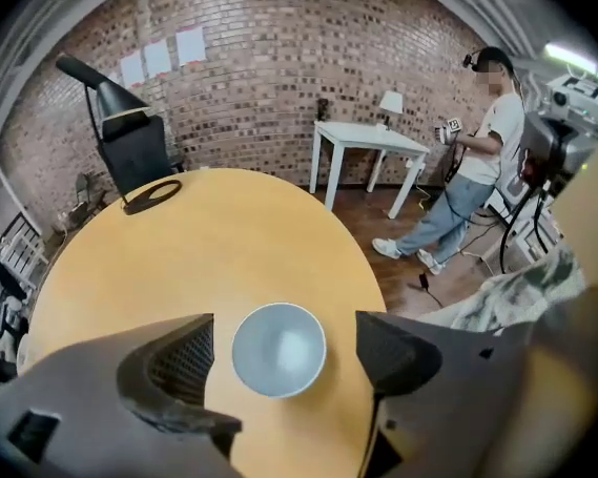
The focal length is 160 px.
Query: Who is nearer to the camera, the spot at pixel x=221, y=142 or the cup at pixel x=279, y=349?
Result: The cup at pixel x=279, y=349.
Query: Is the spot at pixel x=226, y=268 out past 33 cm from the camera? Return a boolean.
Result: False
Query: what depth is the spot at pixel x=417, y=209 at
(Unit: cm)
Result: 171.9 cm.
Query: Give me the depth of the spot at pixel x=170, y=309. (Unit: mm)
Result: 184 mm.
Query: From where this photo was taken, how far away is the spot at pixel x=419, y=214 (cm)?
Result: 165.9 cm.
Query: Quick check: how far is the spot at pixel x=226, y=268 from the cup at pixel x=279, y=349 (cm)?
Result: 15.3 cm.
